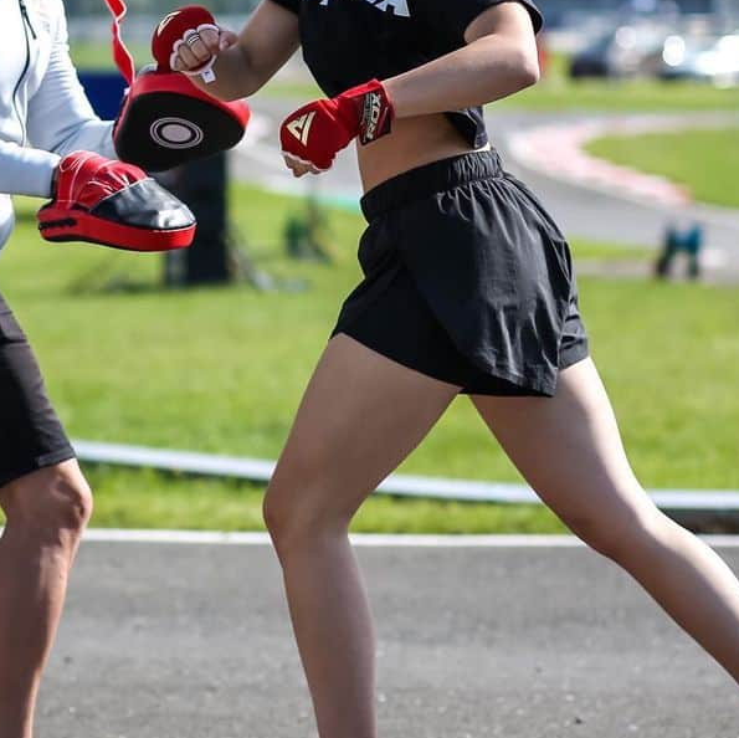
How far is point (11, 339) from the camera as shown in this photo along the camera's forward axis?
4.22 m

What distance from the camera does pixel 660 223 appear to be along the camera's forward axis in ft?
79.1

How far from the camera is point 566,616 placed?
6.31m

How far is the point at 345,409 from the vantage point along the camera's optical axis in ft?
13.0

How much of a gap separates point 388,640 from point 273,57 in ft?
7.12

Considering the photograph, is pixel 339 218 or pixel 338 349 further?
pixel 339 218

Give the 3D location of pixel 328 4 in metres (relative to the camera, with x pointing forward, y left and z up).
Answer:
(4.02, 0.07, 0.63)

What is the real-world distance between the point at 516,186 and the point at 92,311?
10537 millimetres

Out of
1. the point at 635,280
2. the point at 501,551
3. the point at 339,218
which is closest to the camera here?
the point at 501,551

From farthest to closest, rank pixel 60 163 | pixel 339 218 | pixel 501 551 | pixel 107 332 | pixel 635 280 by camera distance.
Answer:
1. pixel 339 218
2. pixel 635 280
3. pixel 107 332
4. pixel 501 551
5. pixel 60 163

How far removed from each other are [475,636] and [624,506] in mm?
2054

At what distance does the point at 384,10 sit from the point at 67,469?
1021 mm

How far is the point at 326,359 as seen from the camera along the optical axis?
402 cm

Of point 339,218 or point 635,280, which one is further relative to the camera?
point 339,218

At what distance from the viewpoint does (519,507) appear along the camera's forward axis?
7897mm

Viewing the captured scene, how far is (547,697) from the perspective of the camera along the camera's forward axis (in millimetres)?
5453

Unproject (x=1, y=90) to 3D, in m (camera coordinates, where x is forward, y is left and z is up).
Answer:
(4.23, 0.67, 0.51)

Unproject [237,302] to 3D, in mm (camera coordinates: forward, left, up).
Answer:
(14979, 845, 426)

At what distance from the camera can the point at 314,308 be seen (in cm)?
1468

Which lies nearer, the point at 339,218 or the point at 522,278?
the point at 522,278

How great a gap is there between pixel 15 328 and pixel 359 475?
28.8 inches

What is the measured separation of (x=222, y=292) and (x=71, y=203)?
1172 centimetres

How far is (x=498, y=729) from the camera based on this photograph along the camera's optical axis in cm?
516
